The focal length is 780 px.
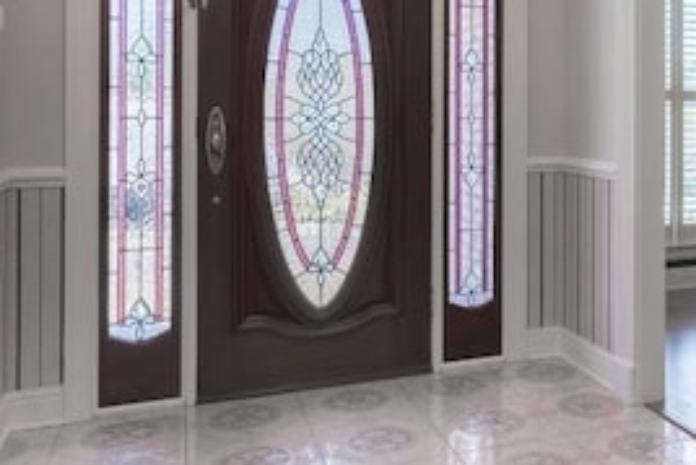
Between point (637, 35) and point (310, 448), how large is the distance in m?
1.95

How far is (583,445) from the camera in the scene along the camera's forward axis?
2766 millimetres

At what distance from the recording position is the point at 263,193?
3.37 m

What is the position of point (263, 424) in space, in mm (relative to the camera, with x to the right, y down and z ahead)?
(-275, 690, 3207)

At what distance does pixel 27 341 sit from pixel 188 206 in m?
0.71

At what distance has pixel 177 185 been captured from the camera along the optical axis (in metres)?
3.33

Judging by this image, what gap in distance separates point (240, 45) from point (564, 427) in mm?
1947

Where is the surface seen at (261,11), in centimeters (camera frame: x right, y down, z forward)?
(-34, -90, 324)

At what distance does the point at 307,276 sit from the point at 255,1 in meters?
1.15

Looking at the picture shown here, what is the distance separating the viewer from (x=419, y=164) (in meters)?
3.47

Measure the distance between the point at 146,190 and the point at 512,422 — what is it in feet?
5.46

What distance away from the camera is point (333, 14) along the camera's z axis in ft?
10.9

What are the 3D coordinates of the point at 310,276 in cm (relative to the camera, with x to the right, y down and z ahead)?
(-13, 17, 347)

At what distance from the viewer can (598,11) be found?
10.5 feet

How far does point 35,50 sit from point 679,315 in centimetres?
343

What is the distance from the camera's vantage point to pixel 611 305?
3.27 meters

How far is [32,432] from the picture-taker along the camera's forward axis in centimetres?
331

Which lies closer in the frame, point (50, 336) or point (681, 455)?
point (681, 455)

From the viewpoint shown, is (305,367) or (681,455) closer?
(681,455)

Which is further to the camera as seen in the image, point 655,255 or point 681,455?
point 655,255

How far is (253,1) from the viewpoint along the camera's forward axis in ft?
10.6
